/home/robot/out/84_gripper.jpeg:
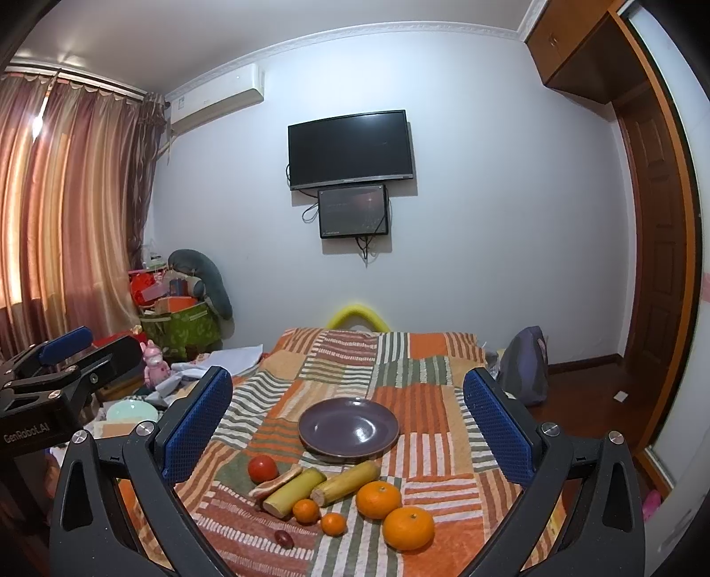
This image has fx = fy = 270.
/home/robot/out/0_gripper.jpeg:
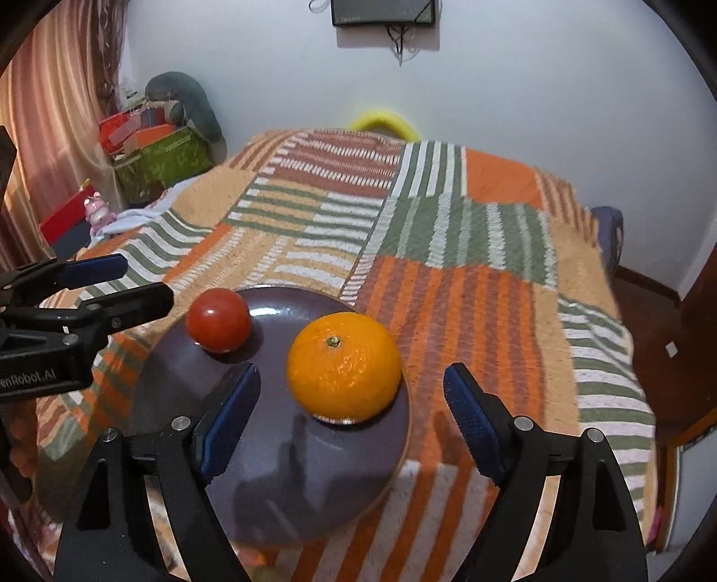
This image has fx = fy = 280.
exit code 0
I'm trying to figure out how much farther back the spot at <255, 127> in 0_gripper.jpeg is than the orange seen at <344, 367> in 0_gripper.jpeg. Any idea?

Around 1.03 meters

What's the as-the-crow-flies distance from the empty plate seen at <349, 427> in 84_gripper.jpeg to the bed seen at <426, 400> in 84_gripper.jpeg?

Around 0.20 meters

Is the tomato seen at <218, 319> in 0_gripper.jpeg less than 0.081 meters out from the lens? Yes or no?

No

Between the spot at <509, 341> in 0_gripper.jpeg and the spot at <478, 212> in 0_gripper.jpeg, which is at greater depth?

The spot at <478, 212> in 0_gripper.jpeg

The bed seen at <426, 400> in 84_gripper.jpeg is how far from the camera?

Around 0.58 meters

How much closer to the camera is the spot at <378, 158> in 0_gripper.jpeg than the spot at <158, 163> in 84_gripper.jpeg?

1.38 meters

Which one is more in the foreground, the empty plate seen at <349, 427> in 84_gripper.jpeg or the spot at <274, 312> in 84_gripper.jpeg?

The empty plate seen at <349, 427> in 84_gripper.jpeg

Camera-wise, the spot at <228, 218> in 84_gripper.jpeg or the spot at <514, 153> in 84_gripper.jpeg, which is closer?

The spot at <514, 153> in 84_gripper.jpeg

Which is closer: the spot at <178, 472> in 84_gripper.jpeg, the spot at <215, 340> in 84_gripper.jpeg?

The spot at <178, 472> in 84_gripper.jpeg

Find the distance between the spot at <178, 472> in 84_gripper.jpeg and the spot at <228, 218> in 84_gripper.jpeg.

Around 1.93 meters

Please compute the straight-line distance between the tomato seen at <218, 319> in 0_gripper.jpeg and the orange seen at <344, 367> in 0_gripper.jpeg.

Around 0.09 meters

